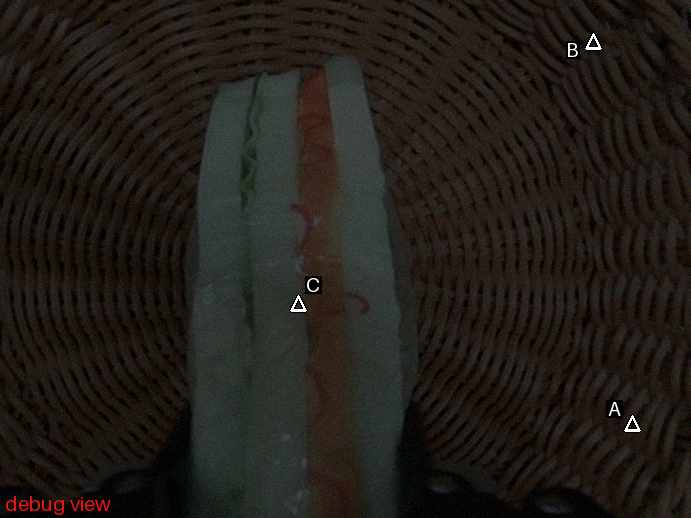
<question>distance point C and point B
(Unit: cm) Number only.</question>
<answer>12.6</answer>
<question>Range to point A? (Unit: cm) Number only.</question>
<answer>20.8</answer>
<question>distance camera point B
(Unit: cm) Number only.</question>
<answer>19.0</answer>
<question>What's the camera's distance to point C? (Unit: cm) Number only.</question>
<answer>14.3</answer>
